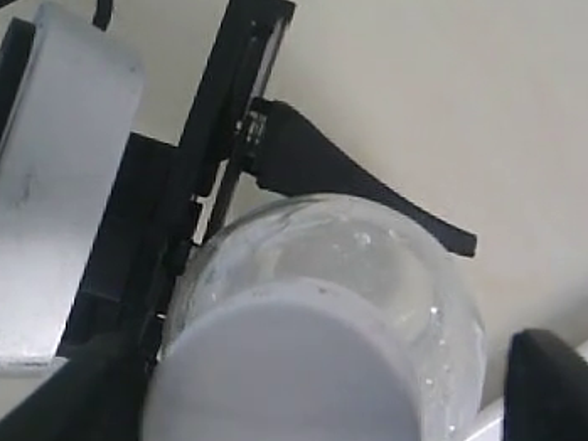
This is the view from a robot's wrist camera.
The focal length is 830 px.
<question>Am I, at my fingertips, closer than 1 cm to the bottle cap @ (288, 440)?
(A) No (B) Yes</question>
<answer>(A)</answer>
